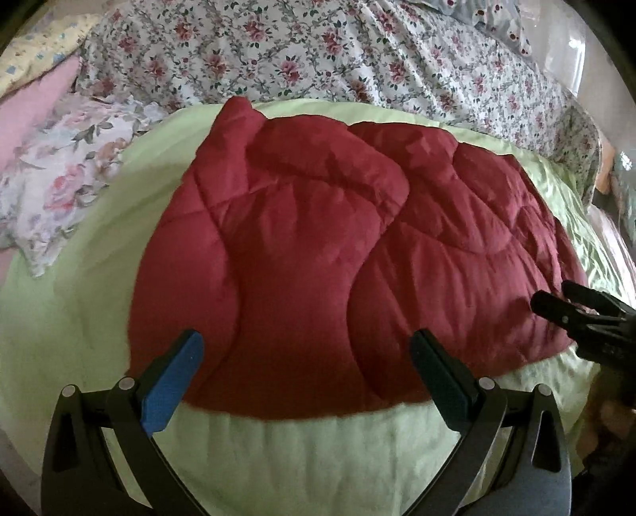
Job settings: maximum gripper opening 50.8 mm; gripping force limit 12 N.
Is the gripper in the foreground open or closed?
The gripper is open, with its two fingers held well apart.
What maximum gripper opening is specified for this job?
50.8 mm
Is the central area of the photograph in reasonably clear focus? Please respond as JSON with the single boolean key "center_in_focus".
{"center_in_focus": true}
How far is the pale green bedspread @ (x=301, y=456) from where the picture was taken?
About 14.5 cm
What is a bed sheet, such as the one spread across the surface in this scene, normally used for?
It is normally used to cover a mattress so that a person may sleep on it comfortably.
